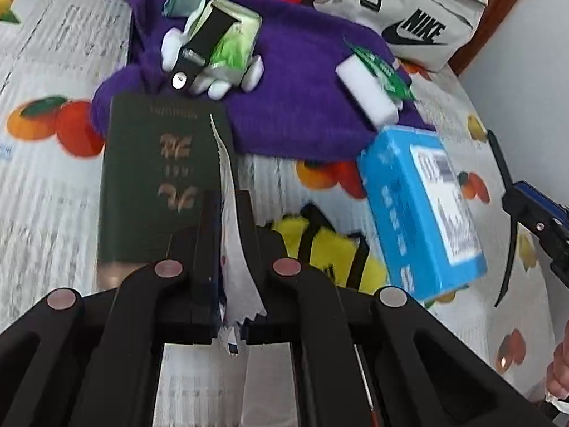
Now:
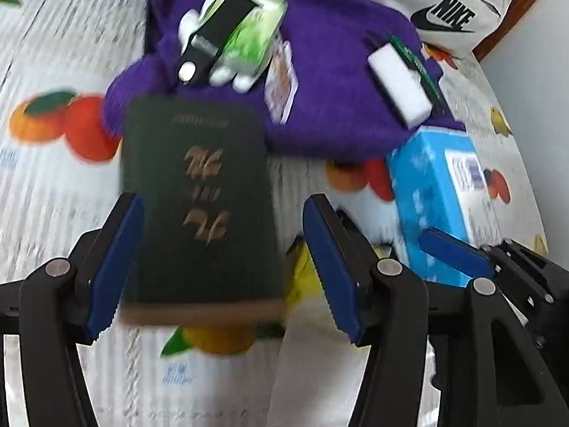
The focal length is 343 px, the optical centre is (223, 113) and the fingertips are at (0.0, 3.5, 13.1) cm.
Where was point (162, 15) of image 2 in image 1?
[145, 32]
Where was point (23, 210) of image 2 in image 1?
[17, 197]
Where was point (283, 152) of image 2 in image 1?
[255, 152]
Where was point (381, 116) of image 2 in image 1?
[348, 118]
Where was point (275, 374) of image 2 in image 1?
[247, 354]
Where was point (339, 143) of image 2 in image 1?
[307, 142]
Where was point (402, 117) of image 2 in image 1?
[369, 118]
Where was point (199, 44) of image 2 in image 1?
[189, 56]
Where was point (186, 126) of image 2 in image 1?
[161, 117]
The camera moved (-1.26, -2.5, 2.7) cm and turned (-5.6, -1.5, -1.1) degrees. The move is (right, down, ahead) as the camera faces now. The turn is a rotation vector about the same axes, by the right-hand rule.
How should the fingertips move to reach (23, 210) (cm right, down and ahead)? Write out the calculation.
In image 1: (17, 197)
Lens distortion: large, but it mostly cancels out here
Corrected for the turn = (17, 197) rotated by (5.6, 1.5, 1.1) degrees = (31, 157)
Parallax in y = 157 - 210 = -53 px
Pixels from centre = 157 - 113 = 44 px
Depth = (focal length · move down - pixels from centre · move ahead) / parallax = (343 · (-2.5) - 44 · 2.7) / (-53) = (-857.5 - 118.8) / (-53) = -976.3 / (-53) = 18.4 cm
Right of the camera ≈ -12.6 cm
Down from the camera ≈ 6.1 cm
From the fingertips = (right, down, depth) - fingertips = (-12.6, 6.1, 18.4) - (0.0, 3.5, 13.1) = (-12.6, 2.6, 5.3) cm
Would the fingertips close on that exact spot? no
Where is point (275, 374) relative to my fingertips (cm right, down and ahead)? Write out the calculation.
In image 1: (247, 354)
Lens distortion: too large to triangulate
Depth by eye ≈ 16.8 cm
Right of the camera ≈ 3.3 cm
Down from the camera ≈ 16.5 cm
From the fingertips = (right, down, depth) - fingertips = (3.3, 16.5, 16.8) - (0.0, 3.5, 13.1) = (3.3, 13.0, 3.7) cm
Would the fingertips close on that exact spot? no
